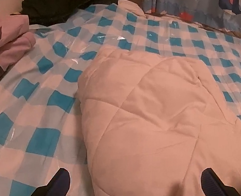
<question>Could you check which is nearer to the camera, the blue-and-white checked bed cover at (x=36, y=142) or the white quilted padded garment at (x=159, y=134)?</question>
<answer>the white quilted padded garment</answer>
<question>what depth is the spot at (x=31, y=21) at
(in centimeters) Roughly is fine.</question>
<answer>approx. 53 cm</answer>
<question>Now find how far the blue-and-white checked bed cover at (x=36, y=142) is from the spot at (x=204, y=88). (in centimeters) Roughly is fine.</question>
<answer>approx. 29 cm</answer>
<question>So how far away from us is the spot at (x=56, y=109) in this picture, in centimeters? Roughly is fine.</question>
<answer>approx. 32 cm</answer>
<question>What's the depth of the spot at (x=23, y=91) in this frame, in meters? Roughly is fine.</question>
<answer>approx. 0.32 m</answer>
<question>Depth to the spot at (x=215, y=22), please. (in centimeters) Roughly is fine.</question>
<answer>approx. 88 cm</answer>
